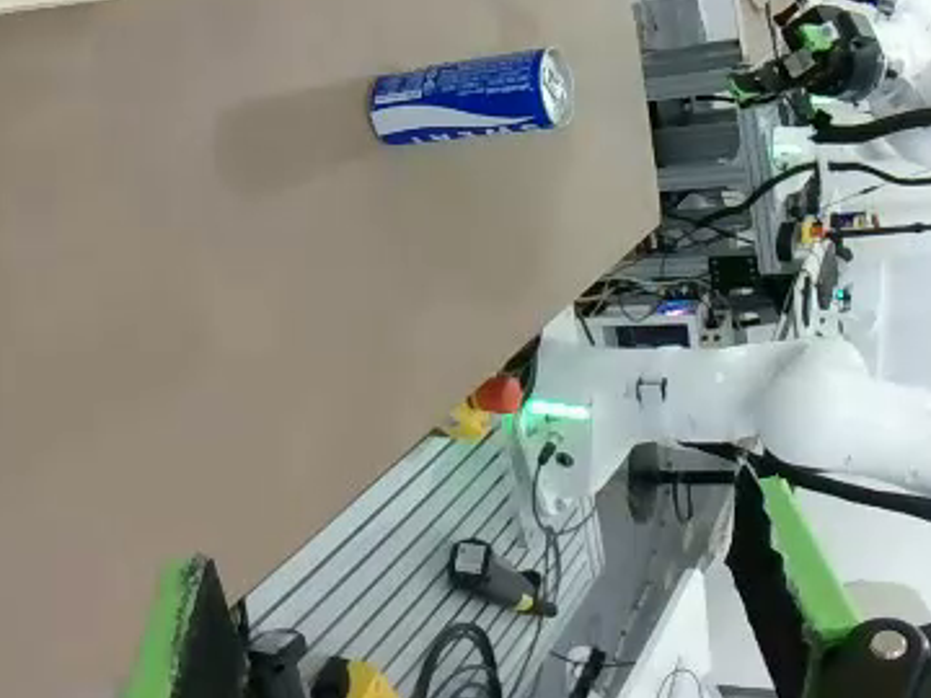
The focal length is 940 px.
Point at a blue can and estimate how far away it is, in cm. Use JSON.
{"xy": [508, 94], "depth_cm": 58.2}
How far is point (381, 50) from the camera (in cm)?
64.4
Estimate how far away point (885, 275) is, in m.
2.795
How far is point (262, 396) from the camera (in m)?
0.535
